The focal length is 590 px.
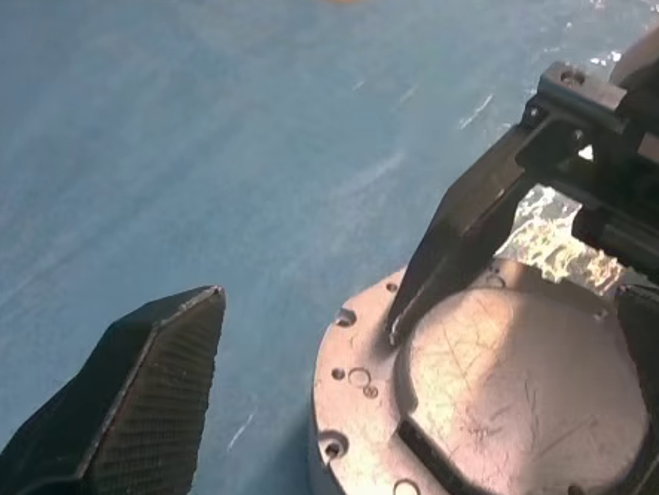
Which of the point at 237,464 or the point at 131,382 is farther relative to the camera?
the point at 237,464

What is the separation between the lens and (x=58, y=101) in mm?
267

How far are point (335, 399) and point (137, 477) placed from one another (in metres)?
0.064

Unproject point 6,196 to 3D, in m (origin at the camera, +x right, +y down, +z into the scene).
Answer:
(-0.119, -0.019, 0.220)

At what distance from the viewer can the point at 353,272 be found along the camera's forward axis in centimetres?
20.7

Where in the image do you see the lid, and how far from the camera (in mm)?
[516, 390], 124 mm

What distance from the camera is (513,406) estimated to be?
0.121 m

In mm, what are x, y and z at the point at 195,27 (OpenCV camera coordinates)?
(-75, -124, 331)

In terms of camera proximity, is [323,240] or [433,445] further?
[323,240]

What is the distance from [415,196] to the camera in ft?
0.792

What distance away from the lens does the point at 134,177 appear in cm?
23.4

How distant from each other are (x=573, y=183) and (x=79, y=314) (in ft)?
0.505

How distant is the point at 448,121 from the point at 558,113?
14.0 centimetres

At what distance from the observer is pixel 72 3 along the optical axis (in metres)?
0.338

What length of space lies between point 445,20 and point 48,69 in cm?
23.7

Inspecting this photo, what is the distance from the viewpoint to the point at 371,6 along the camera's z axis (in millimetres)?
377

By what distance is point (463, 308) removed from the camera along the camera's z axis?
0.140 meters

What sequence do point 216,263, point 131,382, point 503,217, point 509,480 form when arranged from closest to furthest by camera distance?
point 131,382 → point 509,480 → point 503,217 → point 216,263
